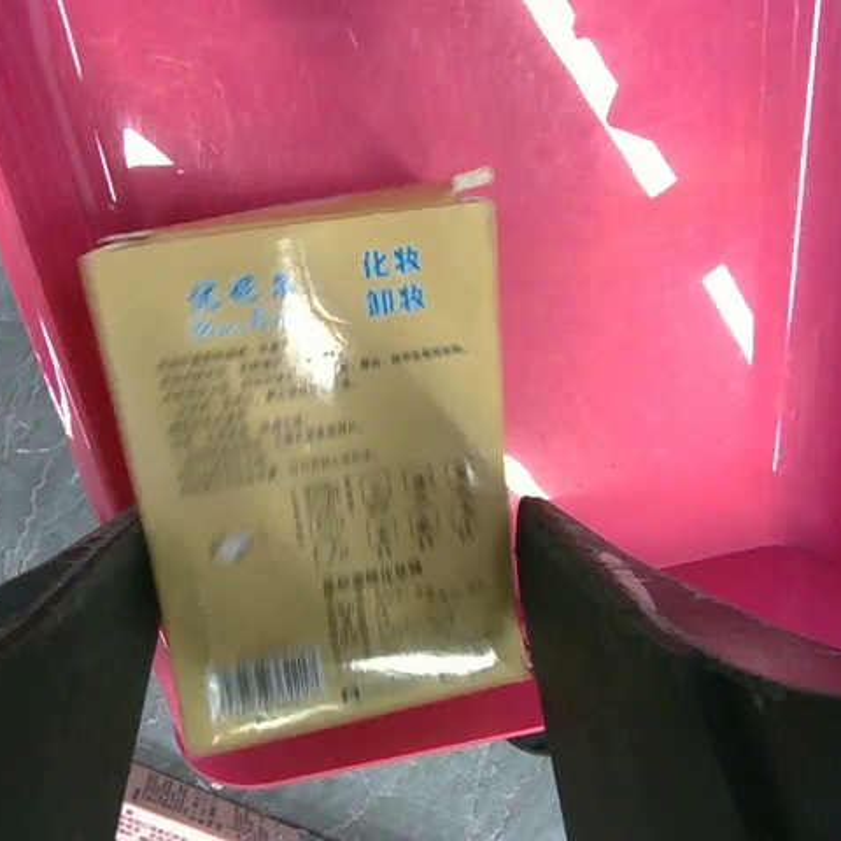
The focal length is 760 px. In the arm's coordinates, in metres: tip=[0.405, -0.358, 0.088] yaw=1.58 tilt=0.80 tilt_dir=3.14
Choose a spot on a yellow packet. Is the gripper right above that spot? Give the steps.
Yellow packet: at (314, 421)
Spot straight below the gripper: (340, 517)
Gap right in the picture ≈ -0.004 m
Gap up in the picture ≈ 0.020 m
Picture right, in the arm's axes = (cos(yaw), sin(yaw)) = (cos(1.58), sin(1.58)) = (-0.009, 1.000)
Picture up, in the arm's axes = (-sin(yaw), cos(yaw)) = (-1.000, -0.009)
Move = gap right × picture right + gap up × picture up = -0.004 × (-0.009, 1.000) + 0.020 × (-1.000, -0.009) = (-0.020, -0.004) m
Target = tip + move = (0.405, -0.358) + (-0.020, -0.004) = (0.385, -0.362) m
Length of the move = √((-0.020)² + (-0.004)²) = 0.02040 m
Lined up (within 0.02 m)? 0.02040 ≥ 0.02, so no
